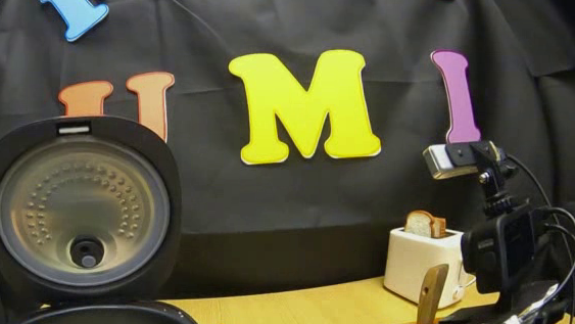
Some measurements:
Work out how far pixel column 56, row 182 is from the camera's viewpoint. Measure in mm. From the viewpoint of this photo, pixel column 56, row 182 is 252 mm away.
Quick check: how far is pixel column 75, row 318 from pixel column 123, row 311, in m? From pixel column 75, row 318 to pixel column 123, row 311 it is 0.057 m.
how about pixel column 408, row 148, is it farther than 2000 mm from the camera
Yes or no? no
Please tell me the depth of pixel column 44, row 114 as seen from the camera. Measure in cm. The depth of pixel column 44, row 114 is 64.5 cm.
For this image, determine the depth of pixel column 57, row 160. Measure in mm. From the viewpoint of this photo, pixel column 57, row 160 is 245 mm away.
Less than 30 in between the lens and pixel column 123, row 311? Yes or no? yes
